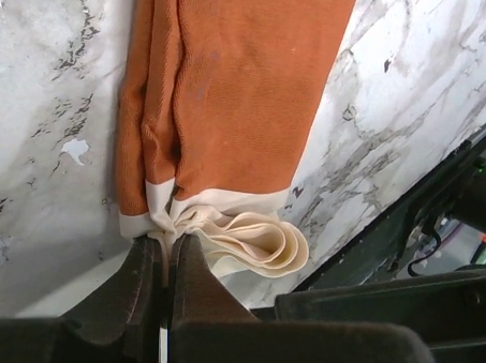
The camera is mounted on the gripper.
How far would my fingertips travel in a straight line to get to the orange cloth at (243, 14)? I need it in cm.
7.9 cm
